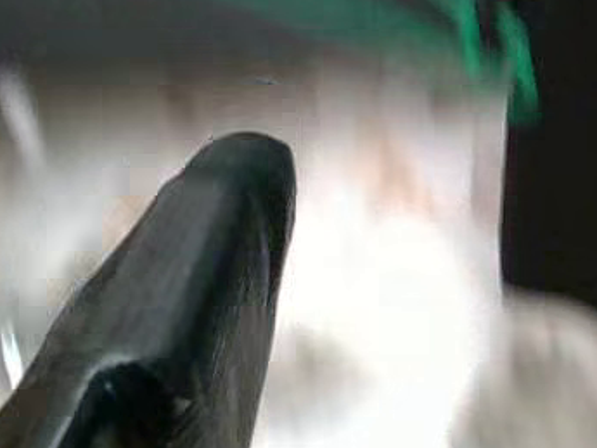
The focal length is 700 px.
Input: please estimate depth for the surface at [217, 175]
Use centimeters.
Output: 7.9 cm or so.
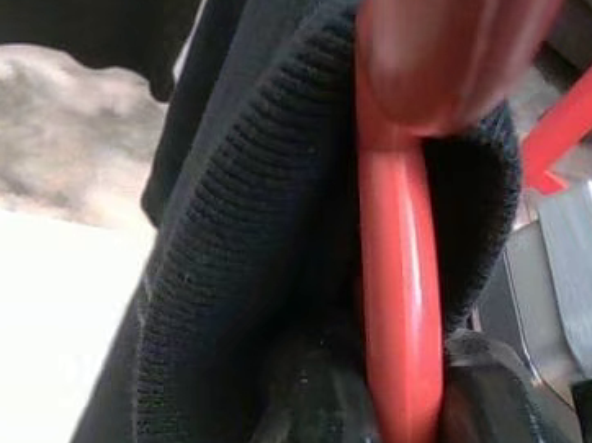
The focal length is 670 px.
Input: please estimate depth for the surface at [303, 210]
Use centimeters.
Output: 8.2 cm or so.
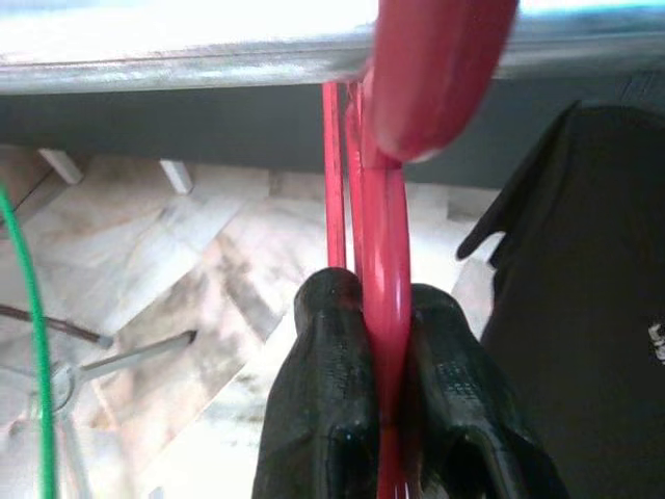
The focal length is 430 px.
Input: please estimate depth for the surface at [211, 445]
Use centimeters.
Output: 83.4 cm or so.
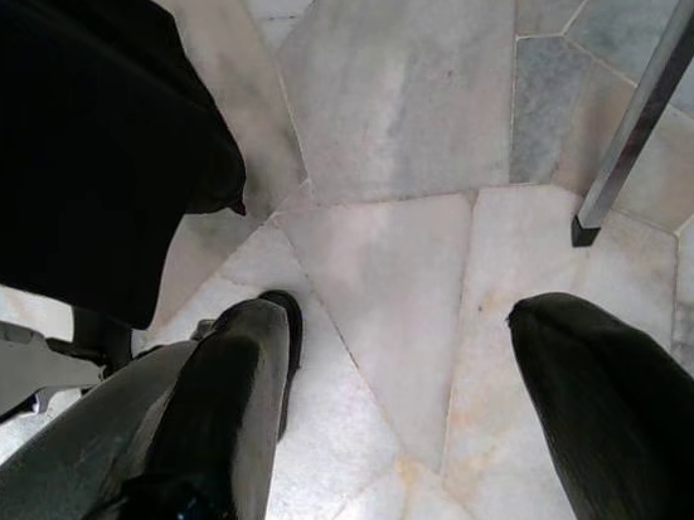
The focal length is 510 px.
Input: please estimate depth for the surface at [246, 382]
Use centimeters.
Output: 6.6 cm or so.
